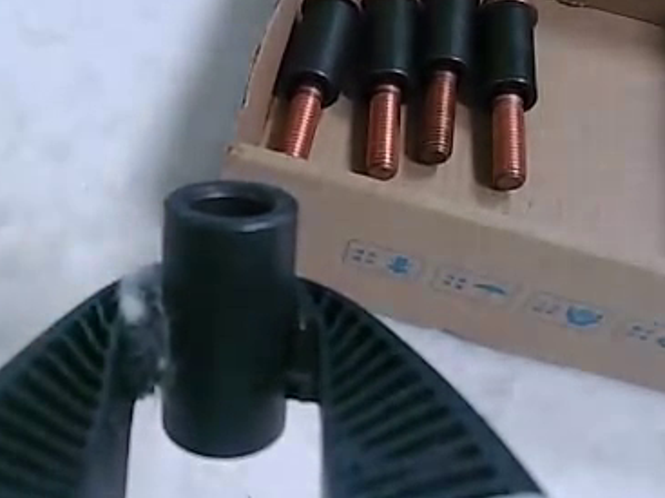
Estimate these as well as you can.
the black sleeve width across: 2 cm.
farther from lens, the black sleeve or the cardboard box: The cardboard box.
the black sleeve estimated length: 4 cm.
